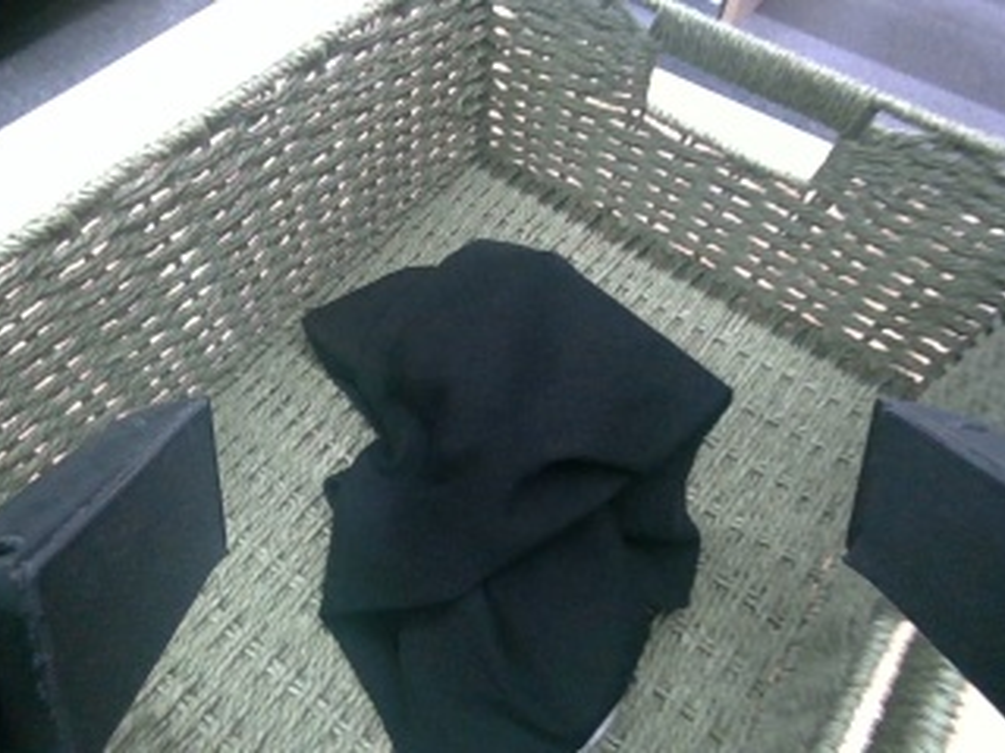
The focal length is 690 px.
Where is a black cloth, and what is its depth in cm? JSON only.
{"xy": [516, 472], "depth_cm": 19.2}
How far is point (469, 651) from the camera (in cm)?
20.6
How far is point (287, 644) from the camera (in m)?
0.248
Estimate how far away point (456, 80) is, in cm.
32.7
